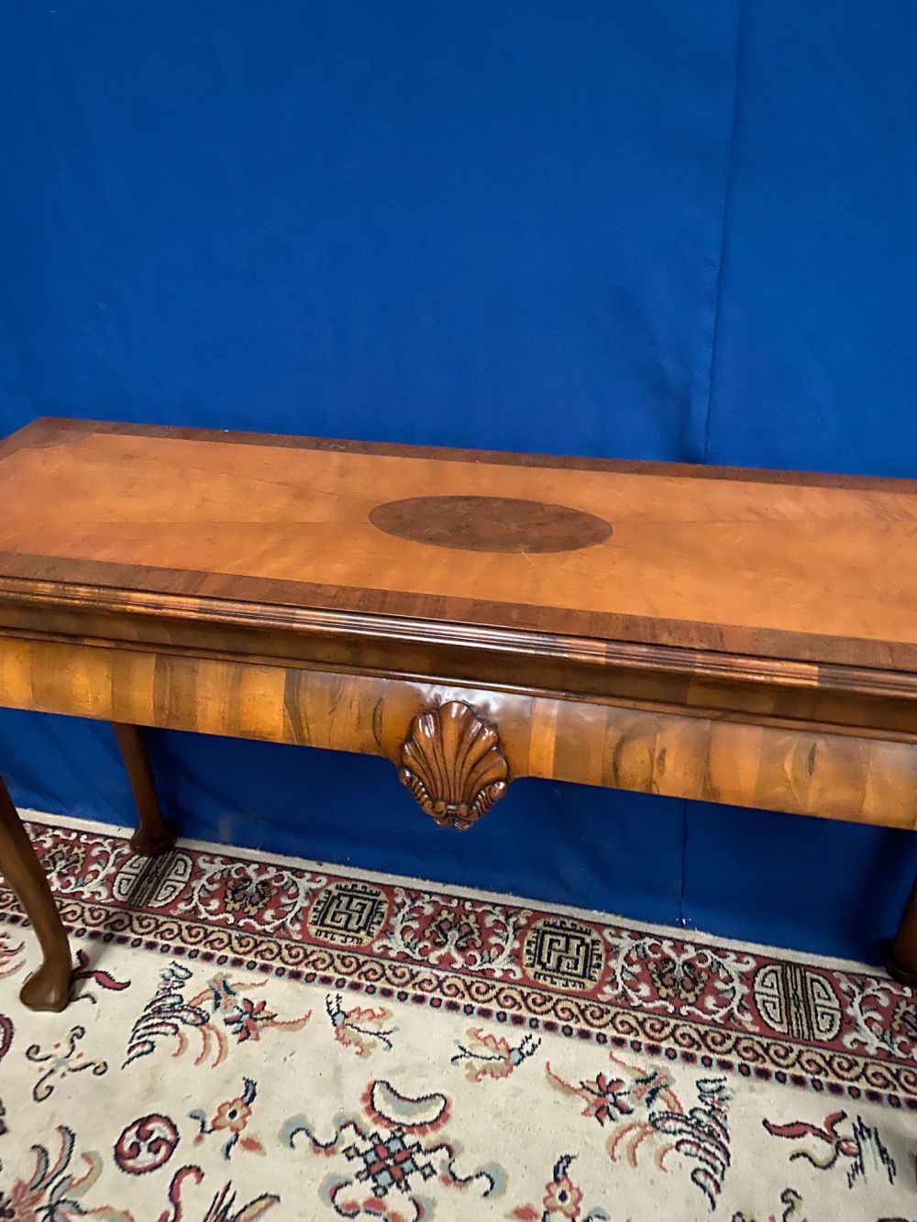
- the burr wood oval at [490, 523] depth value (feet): 6
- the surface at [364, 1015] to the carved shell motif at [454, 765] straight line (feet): 2
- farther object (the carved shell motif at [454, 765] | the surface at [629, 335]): surface at [629, 335]
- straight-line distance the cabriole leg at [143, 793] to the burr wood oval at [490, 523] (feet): 3
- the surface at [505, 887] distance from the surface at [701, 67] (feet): 5
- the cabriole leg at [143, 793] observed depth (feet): 8
